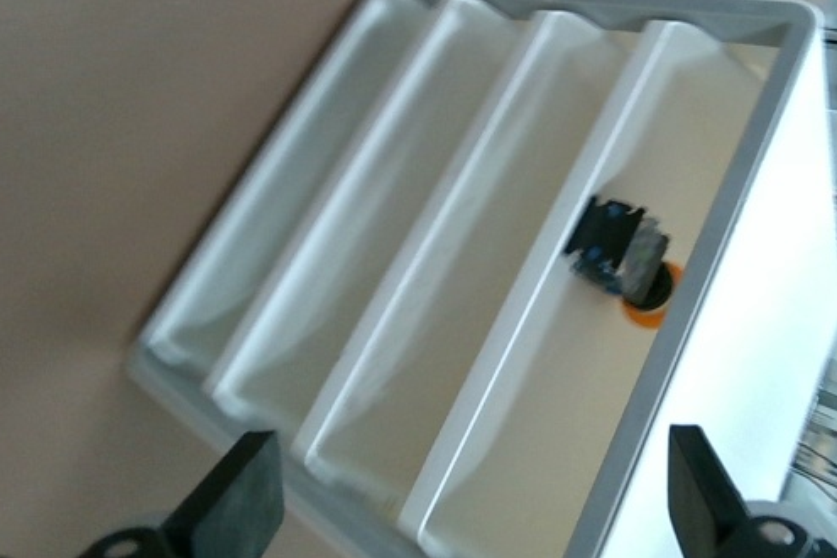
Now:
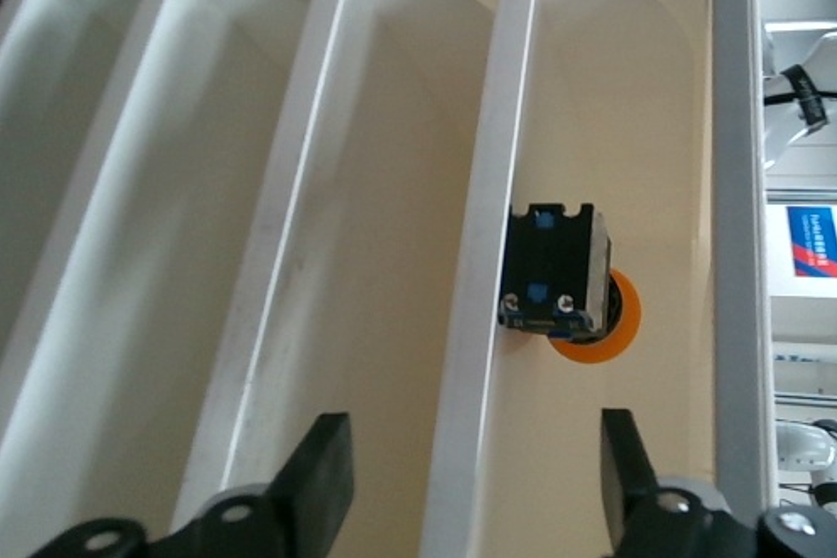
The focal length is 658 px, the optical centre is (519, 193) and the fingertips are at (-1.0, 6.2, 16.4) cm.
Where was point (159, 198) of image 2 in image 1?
[406, 140]
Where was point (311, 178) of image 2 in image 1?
[487, 152]
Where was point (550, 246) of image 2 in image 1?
[611, 228]
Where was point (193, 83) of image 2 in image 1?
[444, 73]
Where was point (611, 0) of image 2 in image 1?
[719, 74]
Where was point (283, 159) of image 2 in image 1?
[471, 138]
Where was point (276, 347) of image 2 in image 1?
[440, 245]
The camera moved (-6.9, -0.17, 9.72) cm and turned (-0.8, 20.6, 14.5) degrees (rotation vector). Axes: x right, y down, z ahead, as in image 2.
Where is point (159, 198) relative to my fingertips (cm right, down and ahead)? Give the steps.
Same point in image 1: (406, 140)
Lens distortion: small, but there's too little parallax to triangulate reliably
Depth ≈ 22.3 cm
Right of the camera = (x - centre x) · depth / focal length = (159 - 519) · 22.3 / 658 = -12.2 cm
Down from the camera = (y - centre y) · depth / focal length = (198 - 193) · 22.3 / 658 = 0.2 cm
From the fingertips = (right, down, depth) - fingertips = (-12.2, 0.2, 22.3) - (-1.0, 6.2, 16.4) = (-11.2, -6.0, 5.9) cm
If I closed now, would that point be between the fingertips? no
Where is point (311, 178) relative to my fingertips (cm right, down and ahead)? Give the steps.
Same point in image 1: (487, 152)
Lens distortion: small
With the camera's turn undone = (487, 152) rotated by (0.8, -20.6, -14.5) degrees = (225, 181)
Shift in x = 225 - 311 = -86 px
Pixels from centre = 225 - 519 = -294 px
Depth = (focal length · move right - pixels from centre · move ahead) / shift = (658 · (-6.9) - (-294) · 9.72) / (-86) = (-4540.2 - (-2857.68)) / (-86) = -1682.52 / (-86) = 19.6 cm
Right of the camera = (x - centre x) · depth / focal length = (311 - 519) · 19.6 / 658 = -6.2 cm
Down from the camera = (y - centre y) · depth / focal length = (178 - 193) · 19.6 / 658 = -0.4 cm
From the fingertips = (right, down, depth) - fingertips = (-6.2, -0.4, 19.6) - (-1.0, 6.2, 16.4) = (-5.2, -6.6, 3.2) cm
If I closed now, would that point be between the fingertips? no
